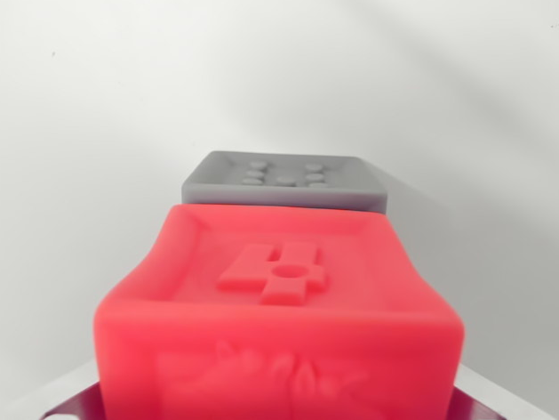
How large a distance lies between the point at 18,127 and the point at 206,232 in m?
0.109

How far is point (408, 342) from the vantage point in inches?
2.72

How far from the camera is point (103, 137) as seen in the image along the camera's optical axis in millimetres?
168

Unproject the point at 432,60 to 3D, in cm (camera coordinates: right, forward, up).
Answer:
(5.4, 15.9, 5.3)

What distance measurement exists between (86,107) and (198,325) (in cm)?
12.5

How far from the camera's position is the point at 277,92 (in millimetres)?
163

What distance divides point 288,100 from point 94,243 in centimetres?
9.4

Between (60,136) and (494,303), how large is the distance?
182 millimetres

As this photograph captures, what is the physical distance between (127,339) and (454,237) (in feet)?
0.468

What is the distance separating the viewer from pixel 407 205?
0.174m

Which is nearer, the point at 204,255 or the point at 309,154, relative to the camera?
the point at 204,255

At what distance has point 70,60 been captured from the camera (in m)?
0.160

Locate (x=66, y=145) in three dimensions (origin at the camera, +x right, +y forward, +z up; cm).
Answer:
(-7.9, 16.9, 2.4)

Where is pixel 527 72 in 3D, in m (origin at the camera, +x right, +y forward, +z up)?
(0.088, 0.160, 0.049)

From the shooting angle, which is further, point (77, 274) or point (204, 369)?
point (77, 274)

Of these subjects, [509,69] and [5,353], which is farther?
[5,353]

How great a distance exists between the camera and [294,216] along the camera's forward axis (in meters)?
0.104

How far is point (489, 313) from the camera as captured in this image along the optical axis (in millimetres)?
187

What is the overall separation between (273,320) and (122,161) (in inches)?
4.83

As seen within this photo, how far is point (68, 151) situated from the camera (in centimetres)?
16.9

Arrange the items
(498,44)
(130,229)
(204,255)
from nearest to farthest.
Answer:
(204,255) → (498,44) → (130,229)

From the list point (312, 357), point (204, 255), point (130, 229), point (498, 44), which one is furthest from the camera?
point (130, 229)

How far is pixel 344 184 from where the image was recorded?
0.129 m
